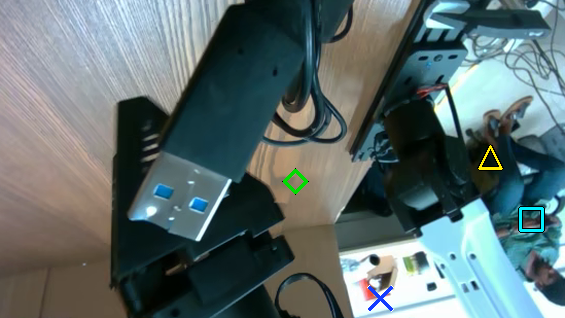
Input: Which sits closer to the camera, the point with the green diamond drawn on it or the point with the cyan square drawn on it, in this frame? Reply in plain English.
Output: The point with the green diamond drawn on it is in front.
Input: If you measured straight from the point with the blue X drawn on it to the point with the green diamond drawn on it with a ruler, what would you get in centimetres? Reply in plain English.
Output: approx 177 centimeters
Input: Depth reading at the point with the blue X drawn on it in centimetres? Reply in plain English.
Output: Depth: 205 centimeters.
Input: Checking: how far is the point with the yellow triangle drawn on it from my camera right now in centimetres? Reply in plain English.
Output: 214 centimeters.
